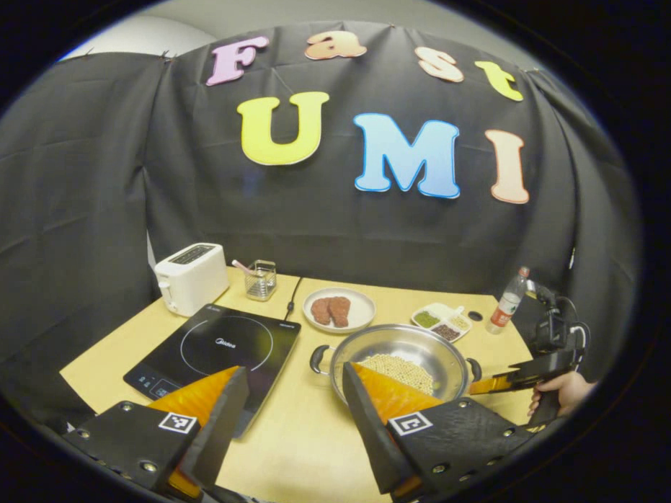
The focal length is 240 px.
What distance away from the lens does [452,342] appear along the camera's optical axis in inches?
21.15

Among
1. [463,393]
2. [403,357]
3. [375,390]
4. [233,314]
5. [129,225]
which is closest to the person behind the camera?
[375,390]

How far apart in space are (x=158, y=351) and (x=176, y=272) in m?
0.250

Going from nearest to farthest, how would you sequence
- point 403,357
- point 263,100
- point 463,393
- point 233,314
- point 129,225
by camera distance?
point 463,393 → point 403,357 → point 233,314 → point 263,100 → point 129,225

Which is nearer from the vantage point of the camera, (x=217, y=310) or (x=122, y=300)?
(x=217, y=310)

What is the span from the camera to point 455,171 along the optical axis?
687mm

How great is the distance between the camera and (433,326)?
0.589 m

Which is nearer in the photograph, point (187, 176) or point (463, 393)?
point (463, 393)

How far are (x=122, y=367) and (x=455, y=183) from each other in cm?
116.4

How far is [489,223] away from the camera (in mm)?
733

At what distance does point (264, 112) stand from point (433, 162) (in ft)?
2.054

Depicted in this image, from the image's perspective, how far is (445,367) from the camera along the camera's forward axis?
0.398 m

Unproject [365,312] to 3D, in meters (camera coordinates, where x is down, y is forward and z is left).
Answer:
(0.204, 0.662, -0.095)

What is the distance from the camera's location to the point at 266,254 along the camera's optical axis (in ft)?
2.863

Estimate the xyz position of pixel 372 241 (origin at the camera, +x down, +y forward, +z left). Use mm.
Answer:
(-39, 815, -135)

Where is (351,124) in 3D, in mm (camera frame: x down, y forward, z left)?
(-486, 670, -73)

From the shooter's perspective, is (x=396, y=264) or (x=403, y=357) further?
(x=396, y=264)

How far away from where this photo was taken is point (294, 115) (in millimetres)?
672

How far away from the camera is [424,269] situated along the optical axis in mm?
826

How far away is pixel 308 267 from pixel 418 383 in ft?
2.019

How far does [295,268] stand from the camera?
2.891 ft

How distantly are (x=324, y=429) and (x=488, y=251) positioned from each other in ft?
2.812

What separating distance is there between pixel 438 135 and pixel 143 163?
4.198 feet
